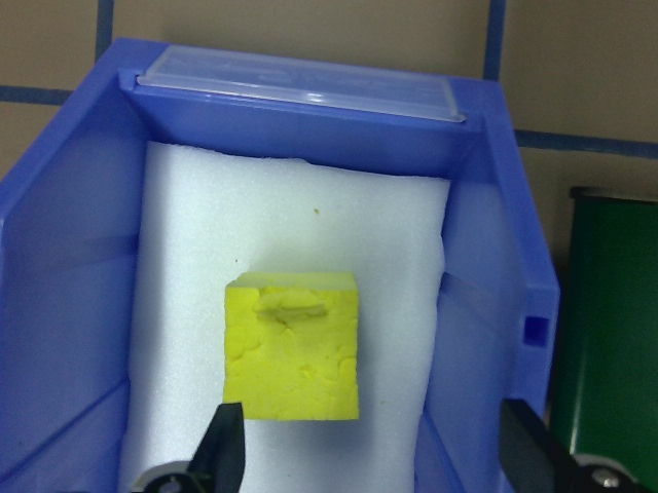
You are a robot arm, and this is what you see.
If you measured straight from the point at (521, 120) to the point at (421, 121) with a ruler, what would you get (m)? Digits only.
0.088

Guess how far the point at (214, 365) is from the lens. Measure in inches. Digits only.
10.6

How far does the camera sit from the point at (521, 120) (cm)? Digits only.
27.4

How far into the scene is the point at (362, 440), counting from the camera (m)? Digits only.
0.272

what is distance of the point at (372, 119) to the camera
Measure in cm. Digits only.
22.1

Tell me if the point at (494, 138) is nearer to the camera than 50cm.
yes

